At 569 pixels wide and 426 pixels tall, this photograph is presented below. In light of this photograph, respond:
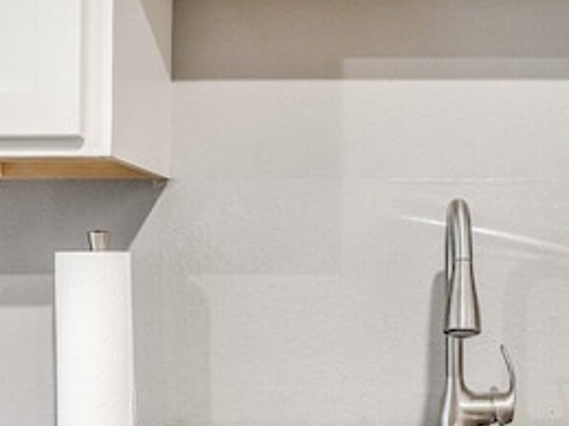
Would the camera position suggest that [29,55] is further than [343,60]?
No

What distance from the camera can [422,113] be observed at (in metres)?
1.57

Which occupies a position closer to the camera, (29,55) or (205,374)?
(29,55)

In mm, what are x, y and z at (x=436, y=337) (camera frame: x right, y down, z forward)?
(257, 211, 1540)

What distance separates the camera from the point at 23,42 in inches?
52.9

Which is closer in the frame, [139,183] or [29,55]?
[29,55]

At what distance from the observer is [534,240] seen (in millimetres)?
1527

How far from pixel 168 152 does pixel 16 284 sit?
1.14ft

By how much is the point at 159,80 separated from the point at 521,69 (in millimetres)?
605

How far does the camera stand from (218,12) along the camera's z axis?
5.39 ft

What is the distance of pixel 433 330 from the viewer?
154 cm

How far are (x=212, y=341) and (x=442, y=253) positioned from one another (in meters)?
0.42

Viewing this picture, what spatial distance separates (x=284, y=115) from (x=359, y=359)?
44 cm

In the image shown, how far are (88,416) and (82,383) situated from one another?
2.0 inches

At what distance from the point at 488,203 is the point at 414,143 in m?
0.16

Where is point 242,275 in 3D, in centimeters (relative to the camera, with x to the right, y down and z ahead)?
(-7, 11, 161)

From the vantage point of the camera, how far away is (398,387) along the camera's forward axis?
5.07 ft

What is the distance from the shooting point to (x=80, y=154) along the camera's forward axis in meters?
1.36

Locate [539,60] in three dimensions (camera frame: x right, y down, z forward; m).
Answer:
(0.43, -0.26, 1.54)

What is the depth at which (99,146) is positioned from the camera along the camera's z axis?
1355 mm

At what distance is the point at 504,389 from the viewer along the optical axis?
1.51 meters
